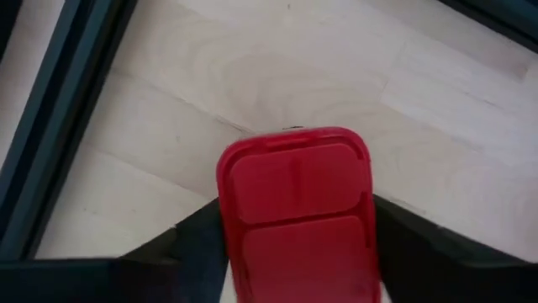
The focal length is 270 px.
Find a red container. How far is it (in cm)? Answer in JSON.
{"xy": [294, 175], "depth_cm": 8.0}
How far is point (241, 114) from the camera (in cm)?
15.8
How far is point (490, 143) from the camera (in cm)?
16.3
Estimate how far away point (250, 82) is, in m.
0.156
